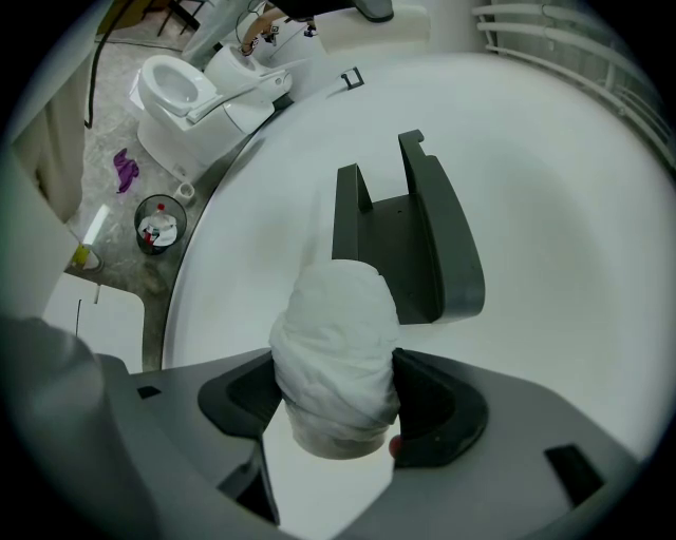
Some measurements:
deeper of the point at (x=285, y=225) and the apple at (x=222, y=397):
no apple in this image
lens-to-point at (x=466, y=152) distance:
6.8 inches
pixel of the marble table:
not visible
